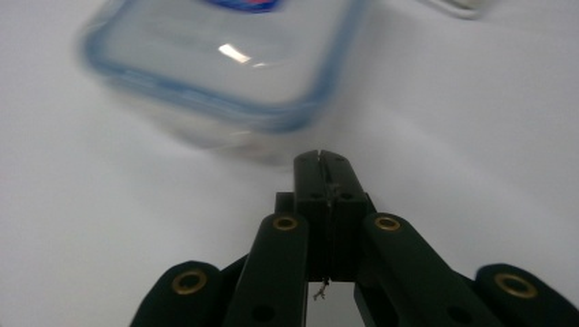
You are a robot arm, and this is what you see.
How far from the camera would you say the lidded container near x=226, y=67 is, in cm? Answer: I'd estimate 16.5 cm.
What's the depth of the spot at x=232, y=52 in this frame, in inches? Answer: Maybe 6.7 in.
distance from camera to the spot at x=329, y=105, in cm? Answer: Somewhere near 15.1 cm.
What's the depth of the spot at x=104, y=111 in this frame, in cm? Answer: Close to 15.4 cm.
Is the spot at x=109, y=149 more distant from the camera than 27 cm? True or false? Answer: false
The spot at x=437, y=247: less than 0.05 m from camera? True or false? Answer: false
